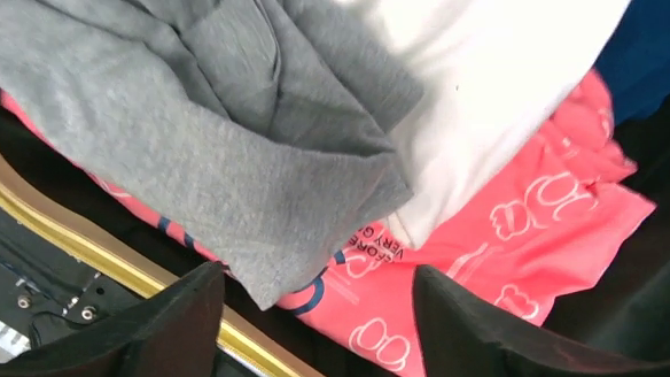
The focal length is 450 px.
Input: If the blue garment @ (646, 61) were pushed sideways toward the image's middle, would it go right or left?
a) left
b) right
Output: a) left
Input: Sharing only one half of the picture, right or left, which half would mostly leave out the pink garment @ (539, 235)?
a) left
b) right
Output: a) left
